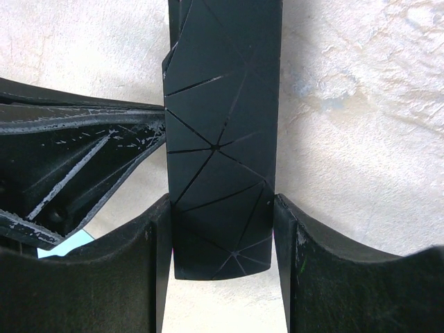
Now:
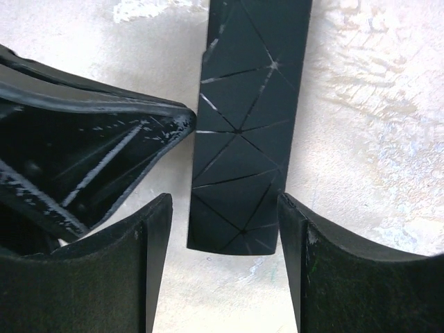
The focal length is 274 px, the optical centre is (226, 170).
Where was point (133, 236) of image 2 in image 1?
on the gripper
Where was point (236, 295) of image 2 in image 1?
[268, 314]
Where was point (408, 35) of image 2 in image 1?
out of view
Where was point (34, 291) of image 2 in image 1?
on the gripper
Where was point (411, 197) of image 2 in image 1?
out of view
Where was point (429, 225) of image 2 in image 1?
out of view
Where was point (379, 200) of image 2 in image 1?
out of view
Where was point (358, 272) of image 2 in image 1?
on the gripper
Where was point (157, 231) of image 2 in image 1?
on the gripper
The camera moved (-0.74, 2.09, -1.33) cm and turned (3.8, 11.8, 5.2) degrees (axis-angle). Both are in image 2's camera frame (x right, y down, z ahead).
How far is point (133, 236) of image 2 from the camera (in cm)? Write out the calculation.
In image 1: it moves with the camera, so can't triangulate
Estimated depth ~ 8.8 cm
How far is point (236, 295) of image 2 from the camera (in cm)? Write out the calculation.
In image 1: (268, 314)
Lens distortion: small
Corrected for the turn = (268, 314) rotated by (-3.8, -11.8, -5.2) degrees = (226, 334)
Disparity in y = 334 - 295 = 39 px
Pixels from centre = 334 - 170 = 164 px
Depth = (focal length * move down - pixels from centre * move ahead) / disparity = (274 * 2.09 - 164 * (-1.33)) / 39 = (572.66 - (-218.12)) / 39 = 790.78 / 39 = 20.3 cm
